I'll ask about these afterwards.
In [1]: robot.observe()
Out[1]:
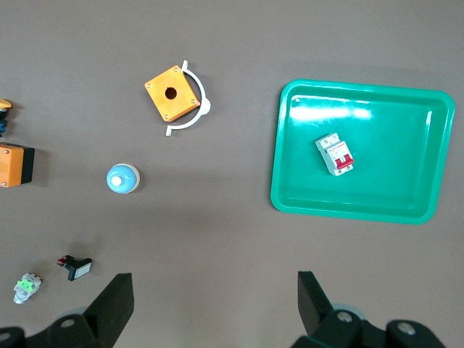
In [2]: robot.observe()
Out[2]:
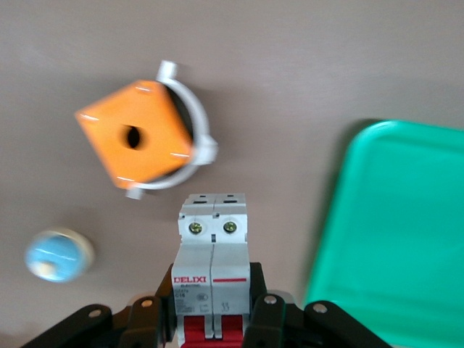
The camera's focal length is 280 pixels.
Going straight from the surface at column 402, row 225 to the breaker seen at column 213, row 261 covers 28.3 cm.
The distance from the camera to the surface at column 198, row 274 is 12.9 cm.
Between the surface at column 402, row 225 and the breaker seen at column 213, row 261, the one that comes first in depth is the breaker seen at column 213, row 261.
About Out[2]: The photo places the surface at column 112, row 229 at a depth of 34.9 cm.
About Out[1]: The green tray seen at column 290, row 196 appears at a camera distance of 59.0 cm.
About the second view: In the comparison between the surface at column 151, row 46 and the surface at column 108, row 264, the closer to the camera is the surface at column 151, row 46.
